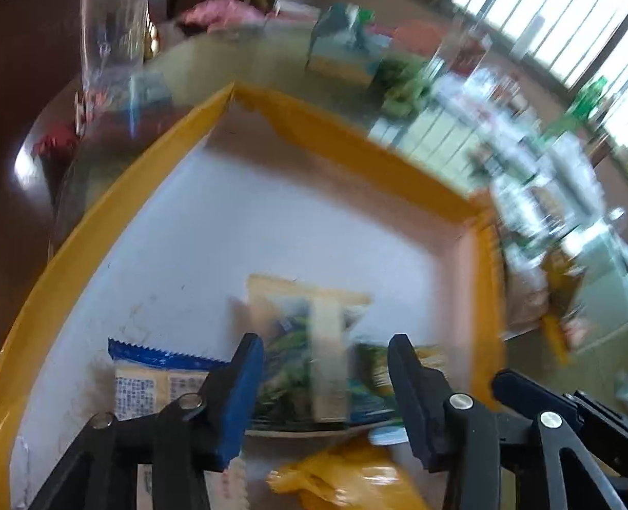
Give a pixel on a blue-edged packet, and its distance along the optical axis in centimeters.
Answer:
(156, 383), 11.2 centimeters

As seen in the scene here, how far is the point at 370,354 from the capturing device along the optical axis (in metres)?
0.154

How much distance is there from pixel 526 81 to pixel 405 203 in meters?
1.497

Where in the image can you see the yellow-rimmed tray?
[89, 241]

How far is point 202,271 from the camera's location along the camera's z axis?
0.532ft

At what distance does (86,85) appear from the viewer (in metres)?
0.244

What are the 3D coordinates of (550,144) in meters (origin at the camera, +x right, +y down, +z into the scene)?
(0.561, -0.267, 0.565)

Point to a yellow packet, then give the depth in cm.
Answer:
[365, 501], 10.3 cm

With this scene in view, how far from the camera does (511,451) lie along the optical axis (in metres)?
0.058

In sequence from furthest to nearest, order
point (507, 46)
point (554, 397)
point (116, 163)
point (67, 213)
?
point (507, 46) > point (116, 163) > point (67, 213) > point (554, 397)

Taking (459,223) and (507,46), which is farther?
(507,46)

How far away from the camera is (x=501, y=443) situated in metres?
0.059

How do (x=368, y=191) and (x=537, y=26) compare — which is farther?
(x=537, y=26)

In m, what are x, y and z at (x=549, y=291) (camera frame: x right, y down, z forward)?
(0.218, 0.034, 0.232)

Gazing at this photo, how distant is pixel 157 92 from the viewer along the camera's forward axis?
0.243 meters

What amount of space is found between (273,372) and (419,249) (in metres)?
0.148

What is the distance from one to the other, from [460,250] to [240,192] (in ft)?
0.569

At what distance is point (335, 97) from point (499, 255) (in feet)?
0.800

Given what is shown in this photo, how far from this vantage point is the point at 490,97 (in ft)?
2.116

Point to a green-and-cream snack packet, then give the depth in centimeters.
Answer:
(314, 353), 13.0 centimeters

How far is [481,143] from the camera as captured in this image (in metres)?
0.367
